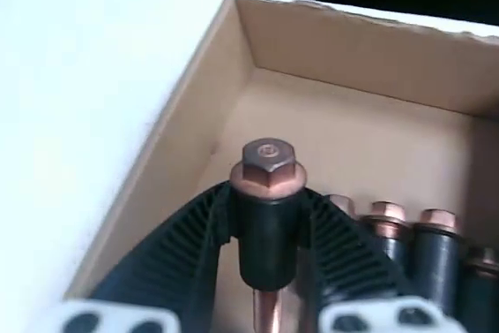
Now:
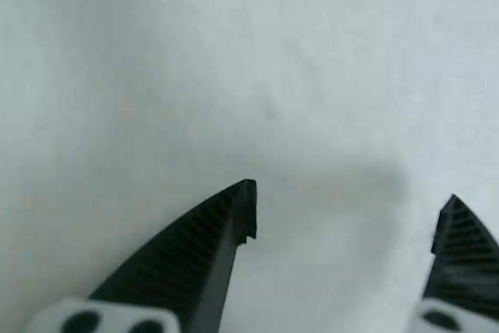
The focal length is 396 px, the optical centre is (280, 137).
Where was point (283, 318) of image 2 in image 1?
out of view
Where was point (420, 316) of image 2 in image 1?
on the gripper
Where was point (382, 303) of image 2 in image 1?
out of view
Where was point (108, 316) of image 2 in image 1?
on the gripper
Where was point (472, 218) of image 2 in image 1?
on the gripper
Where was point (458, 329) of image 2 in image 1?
on the gripper
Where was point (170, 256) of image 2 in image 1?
on the gripper
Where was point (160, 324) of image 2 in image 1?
on the gripper
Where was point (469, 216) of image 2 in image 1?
on the gripper
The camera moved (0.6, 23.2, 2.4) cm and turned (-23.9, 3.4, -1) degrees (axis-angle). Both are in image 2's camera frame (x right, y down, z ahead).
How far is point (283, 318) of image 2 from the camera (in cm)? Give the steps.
Same point in image 1: out of view, so can't triangulate
Depth by eye: about 13.2 cm
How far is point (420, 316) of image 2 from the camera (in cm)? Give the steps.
Same point in image 1: it moves with the camera, so can't triangulate
Depth by eye: about 7.7 cm
